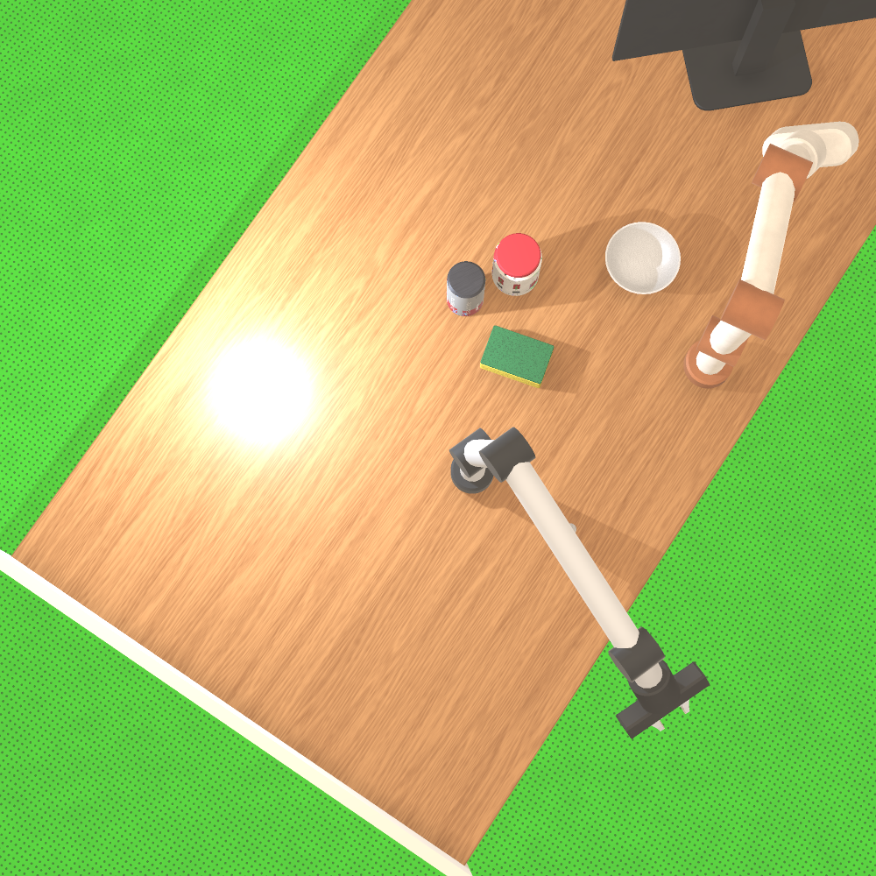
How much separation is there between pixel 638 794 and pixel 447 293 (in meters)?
1.392

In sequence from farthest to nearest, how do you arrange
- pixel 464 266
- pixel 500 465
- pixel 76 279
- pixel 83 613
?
pixel 76 279
pixel 464 266
pixel 83 613
pixel 500 465

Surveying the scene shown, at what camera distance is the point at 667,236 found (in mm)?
2988

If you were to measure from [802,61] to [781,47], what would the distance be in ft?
0.152

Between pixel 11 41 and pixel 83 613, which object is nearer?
pixel 83 613

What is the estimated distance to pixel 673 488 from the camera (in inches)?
115.65

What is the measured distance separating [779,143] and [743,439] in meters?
1.380

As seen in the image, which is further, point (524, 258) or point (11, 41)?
point (11, 41)

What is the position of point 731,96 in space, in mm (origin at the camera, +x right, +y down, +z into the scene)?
(532, -620, 3073)

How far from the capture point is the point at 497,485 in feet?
9.637

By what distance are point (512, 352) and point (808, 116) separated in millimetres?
711

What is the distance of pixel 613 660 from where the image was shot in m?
2.516

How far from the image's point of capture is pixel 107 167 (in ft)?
13.281

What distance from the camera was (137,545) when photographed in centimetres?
291.4

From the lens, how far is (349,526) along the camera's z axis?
2922 millimetres

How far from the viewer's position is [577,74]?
10.144 ft

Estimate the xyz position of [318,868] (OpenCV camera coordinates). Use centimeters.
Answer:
(-26.3, 94.7, 372.2)

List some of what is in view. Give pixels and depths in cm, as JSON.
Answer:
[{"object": "bowl", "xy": [642, 257], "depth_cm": 301.7}, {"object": "jar", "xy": [517, 264], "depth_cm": 289.7}]
